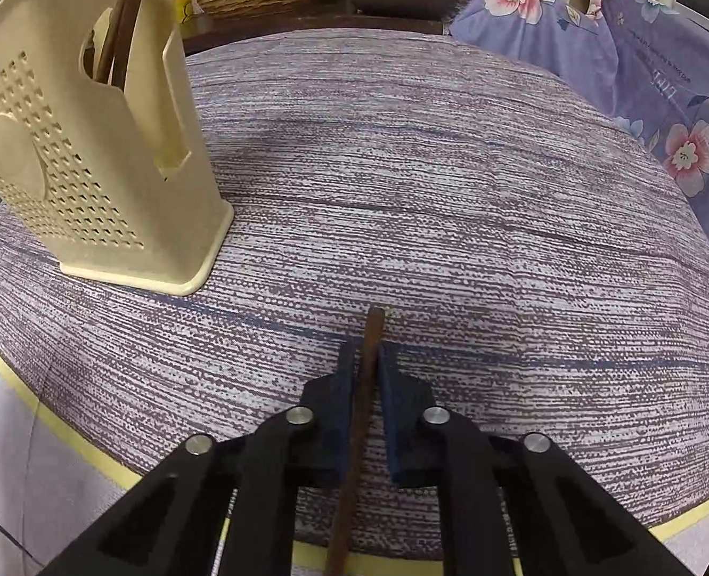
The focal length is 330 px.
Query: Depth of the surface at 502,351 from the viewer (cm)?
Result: 12.8 cm
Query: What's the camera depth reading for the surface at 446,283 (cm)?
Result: 14.7 cm
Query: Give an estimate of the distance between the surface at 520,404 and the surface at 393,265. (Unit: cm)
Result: 8.5 cm
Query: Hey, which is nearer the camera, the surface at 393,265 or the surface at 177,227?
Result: the surface at 177,227
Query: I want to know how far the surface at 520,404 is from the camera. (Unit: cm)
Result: 11.6 cm
